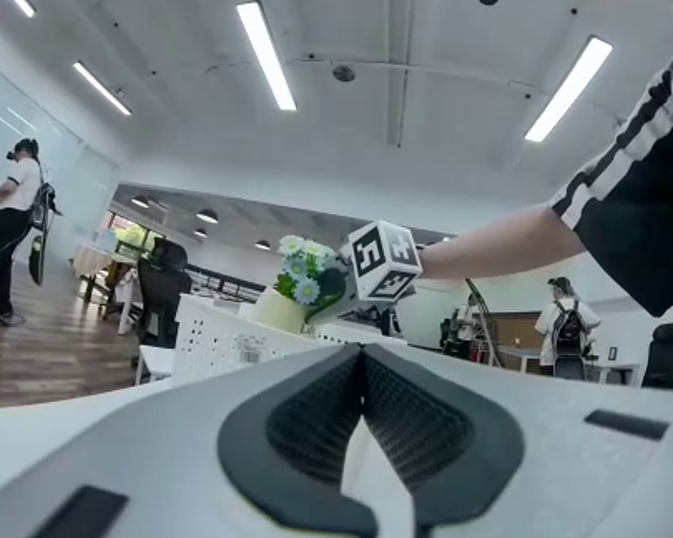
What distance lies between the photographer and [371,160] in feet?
11.006

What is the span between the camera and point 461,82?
198.6 cm

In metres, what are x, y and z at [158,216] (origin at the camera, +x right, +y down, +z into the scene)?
(-4.940, -1.268, 6.138)

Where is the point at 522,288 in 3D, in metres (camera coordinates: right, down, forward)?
(3.270, 0.454, 3.810)

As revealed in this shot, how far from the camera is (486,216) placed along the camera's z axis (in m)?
2.971

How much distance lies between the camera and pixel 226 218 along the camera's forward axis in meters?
6.112

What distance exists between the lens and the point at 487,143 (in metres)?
2.698

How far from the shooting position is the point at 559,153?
232.1cm

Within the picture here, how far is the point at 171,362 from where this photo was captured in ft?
4.470

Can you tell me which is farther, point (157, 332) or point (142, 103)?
point (142, 103)

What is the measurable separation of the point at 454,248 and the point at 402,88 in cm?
275.2

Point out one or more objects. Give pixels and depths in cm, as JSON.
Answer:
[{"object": "flowers", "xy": [303, 269], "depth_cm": 37.1}, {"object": "basket", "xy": [215, 341], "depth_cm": 34.3}]

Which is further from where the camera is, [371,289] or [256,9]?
[256,9]

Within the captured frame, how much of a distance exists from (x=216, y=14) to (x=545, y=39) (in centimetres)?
347.3

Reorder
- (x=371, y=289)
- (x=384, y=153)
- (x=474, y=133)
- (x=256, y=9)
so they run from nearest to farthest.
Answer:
(x=371, y=289)
(x=256, y=9)
(x=474, y=133)
(x=384, y=153)

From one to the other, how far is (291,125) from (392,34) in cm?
227.2

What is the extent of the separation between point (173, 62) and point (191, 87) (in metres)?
0.516

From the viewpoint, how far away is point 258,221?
593.9cm
